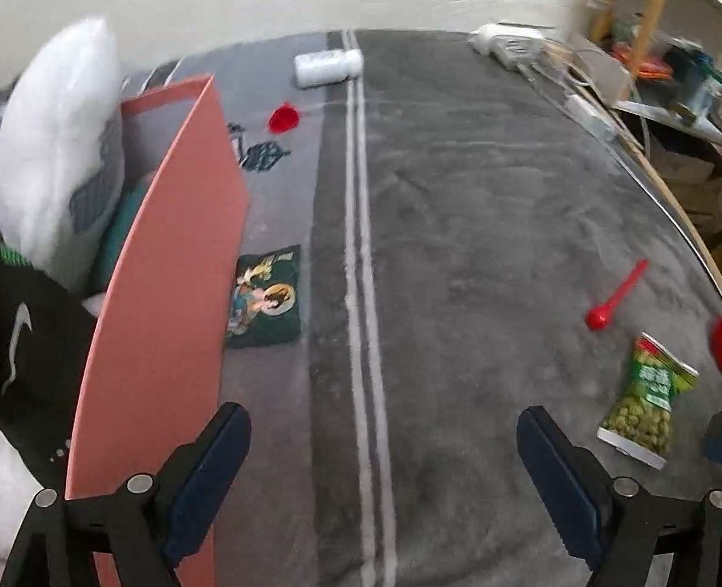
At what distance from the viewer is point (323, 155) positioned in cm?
34.4

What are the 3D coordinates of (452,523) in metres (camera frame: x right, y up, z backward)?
(0.053, -0.136, -0.188)

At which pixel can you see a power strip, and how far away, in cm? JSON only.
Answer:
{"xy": [506, 39], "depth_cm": 43.3}

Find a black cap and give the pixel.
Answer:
(11, 332)

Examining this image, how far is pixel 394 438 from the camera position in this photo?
0.212 meters

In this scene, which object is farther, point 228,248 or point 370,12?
point 370,12

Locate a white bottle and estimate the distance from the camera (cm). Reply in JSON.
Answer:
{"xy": [328, 67], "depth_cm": 40.1}

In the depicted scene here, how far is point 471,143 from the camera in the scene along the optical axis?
35.2 centimetres

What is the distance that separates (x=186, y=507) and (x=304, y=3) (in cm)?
69.5

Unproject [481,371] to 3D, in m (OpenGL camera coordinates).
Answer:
(0.078, -0.051, -0.232)

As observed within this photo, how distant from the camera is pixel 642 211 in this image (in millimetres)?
310

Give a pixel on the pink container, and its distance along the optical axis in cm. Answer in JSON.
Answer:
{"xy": [168, 283], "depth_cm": 16.8}

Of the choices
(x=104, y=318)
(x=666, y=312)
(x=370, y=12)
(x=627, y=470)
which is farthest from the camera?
(x=370, y=12)

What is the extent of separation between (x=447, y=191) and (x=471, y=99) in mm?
182

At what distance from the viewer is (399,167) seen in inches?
13.06

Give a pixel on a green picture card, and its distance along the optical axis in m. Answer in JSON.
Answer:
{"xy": [265, 298], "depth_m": 0.262}

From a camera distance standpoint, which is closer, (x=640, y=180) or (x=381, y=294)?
(x=381, y=294)

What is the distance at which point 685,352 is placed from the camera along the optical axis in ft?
0.741

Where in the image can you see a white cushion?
(60, 139)

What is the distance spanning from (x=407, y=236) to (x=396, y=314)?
0.070 meters

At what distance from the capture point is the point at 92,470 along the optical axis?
91 mm

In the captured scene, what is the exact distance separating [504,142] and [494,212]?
4.45 inches

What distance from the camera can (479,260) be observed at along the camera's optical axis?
0.276 meters
